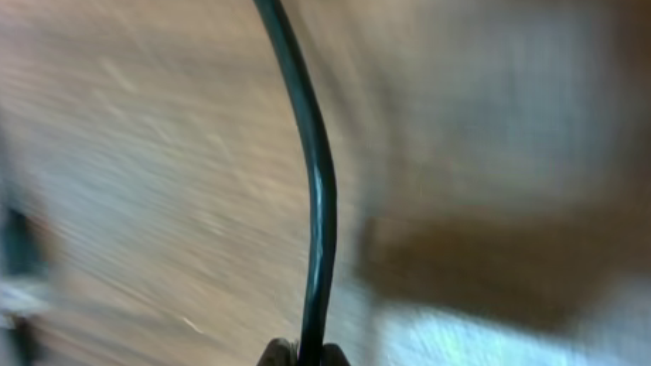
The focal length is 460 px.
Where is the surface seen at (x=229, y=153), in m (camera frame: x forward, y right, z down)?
(0.118, -0.025, -0.008)

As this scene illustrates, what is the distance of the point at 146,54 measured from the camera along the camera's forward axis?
12.2 centimetres

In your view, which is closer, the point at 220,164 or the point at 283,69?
the point at 283,69

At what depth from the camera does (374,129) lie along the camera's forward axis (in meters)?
0.097

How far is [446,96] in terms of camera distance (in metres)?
0.088

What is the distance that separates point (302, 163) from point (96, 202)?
0.280ft

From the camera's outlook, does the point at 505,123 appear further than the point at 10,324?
No

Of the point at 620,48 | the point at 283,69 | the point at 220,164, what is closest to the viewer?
the point at 620,48

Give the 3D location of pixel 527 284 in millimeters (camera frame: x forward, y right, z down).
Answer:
(91, 40, 20)

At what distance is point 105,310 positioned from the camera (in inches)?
6.78

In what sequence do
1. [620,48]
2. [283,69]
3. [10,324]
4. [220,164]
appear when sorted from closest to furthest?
[620,48]
[283,69]
[220,164]
[10,324]

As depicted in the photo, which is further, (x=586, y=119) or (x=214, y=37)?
(x=214, y=37)

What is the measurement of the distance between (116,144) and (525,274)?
118mm

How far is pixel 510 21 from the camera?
7.9cm

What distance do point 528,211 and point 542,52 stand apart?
0.029 metres

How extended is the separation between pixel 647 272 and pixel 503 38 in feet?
0.157

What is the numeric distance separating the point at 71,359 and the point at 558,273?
0.668 ft

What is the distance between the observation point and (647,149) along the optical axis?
0.247 ft

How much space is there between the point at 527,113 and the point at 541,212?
0.019 m

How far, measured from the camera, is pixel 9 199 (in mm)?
182

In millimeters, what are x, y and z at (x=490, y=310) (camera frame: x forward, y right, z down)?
(97, 35, 27)

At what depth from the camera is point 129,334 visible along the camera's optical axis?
169mm

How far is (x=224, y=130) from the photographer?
11.7 centimetres
